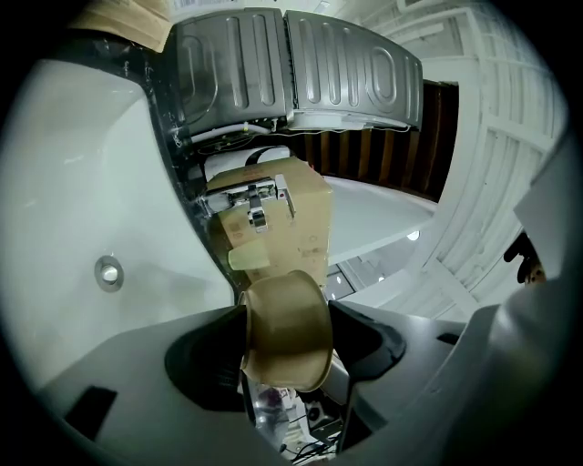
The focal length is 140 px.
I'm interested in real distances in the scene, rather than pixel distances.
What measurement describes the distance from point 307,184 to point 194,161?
0.296 meters

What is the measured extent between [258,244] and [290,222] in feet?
0.374

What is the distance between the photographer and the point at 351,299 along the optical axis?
1.439m

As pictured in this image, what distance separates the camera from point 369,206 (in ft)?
4.554

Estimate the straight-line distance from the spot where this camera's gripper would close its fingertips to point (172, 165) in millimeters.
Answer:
236

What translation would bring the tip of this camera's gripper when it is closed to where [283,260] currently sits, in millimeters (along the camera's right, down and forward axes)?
(-36, 52, 396)

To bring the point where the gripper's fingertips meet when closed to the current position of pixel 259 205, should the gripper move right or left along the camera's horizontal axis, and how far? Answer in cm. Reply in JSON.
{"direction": "left", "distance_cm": 5.0}

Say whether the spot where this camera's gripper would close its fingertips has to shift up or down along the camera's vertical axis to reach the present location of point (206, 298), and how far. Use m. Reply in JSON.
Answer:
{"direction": "down", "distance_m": 0.103}

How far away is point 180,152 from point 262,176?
0.328 metres

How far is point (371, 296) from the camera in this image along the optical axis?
4.698 ft

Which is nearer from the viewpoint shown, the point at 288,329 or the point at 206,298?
the point at 288,329

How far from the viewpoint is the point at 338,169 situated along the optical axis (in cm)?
174.8

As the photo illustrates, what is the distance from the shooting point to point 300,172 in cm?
48.1

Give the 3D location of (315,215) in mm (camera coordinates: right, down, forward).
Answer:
(73, -53, 410)

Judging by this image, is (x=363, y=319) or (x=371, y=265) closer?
(x=363, y=319)

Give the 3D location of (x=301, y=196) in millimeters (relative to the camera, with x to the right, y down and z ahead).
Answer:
(27, -99, 366)

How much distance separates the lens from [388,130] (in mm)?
1108

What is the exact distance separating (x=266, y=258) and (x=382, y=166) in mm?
1738

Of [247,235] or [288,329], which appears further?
[247,235]

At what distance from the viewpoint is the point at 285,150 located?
3.812ft

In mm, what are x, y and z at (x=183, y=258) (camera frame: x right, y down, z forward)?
(-198, 47, 215)

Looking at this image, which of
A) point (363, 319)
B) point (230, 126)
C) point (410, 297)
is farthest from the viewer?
point (410, 297)

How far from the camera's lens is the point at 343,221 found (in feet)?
3.946

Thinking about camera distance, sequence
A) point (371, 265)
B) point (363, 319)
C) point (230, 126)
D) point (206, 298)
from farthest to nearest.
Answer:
1. point (371, 265)
2. point (230, 126)
3. point (206, 298)
4. point (363, 319)

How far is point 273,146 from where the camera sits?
1.184 m

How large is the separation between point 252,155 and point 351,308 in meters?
1.260

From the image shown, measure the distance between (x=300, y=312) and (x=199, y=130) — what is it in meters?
0.610
